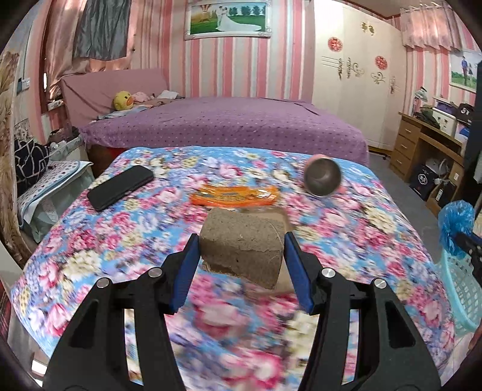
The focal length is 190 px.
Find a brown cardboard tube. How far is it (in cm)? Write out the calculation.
Pixel: (244, 242)
Endpoints: (199, 238), (282, 257)
Span in pixels = √((282 - 199)² + (257 - 238)²) = 85 px
Actual span ≈ 5.3 cm
Depth = focal length × actual span / span in pixels = 190 × 5.3 / 85 = 11.8 cm
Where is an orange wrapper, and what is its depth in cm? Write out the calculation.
Pixel: (236, 195)
Endpoints: (191, 195), (278, 197)
Span in pixels = √((278 - 191)² + (197 - 195)²) = 87 px
Actual span ≈ 15.6 cm
Depth = focal length × actual span / span in pixels = 190 × 15.6 / 87 = 34.1 cm
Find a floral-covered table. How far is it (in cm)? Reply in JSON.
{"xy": [120, 241], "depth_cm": 22.8}
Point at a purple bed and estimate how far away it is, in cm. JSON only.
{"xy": [226, 123], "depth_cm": 97.9}
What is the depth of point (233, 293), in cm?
18.0
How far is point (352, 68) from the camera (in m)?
1.684
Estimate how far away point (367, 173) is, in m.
0.409
